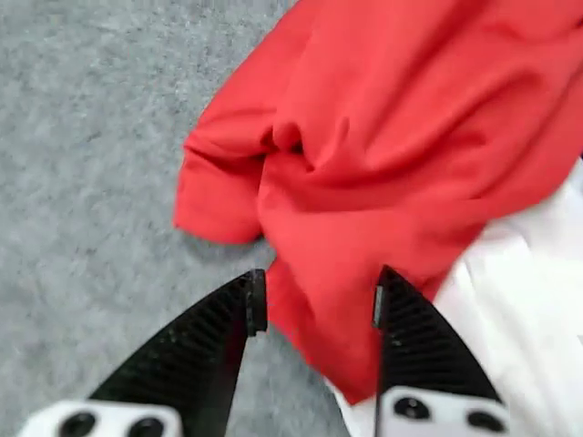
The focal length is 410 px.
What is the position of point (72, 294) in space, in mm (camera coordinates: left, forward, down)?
(94, 189, 37)

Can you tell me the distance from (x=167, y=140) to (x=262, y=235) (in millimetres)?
66

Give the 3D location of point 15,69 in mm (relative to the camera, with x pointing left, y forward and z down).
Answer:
(135, 211, -73)

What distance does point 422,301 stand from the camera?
0.113 metres

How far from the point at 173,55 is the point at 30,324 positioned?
14.2cm

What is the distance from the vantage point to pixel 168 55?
204 millimetres

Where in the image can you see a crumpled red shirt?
(392, 137)

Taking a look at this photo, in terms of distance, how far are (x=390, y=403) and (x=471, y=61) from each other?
116 mm

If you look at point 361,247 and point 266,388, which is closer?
point 361,247

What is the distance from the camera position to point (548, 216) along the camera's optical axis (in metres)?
0.141

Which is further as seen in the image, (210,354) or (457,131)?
(457,131)

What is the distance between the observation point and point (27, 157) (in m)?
0.202

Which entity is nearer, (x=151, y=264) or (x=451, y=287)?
(x=451, y=287)

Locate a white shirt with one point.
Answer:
[519,310]

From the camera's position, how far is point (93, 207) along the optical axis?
19.5 cm

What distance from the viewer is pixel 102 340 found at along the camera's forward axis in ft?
0.605

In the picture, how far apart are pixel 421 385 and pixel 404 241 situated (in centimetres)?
6.6

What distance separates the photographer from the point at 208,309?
10.8cm

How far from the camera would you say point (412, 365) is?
0.088m
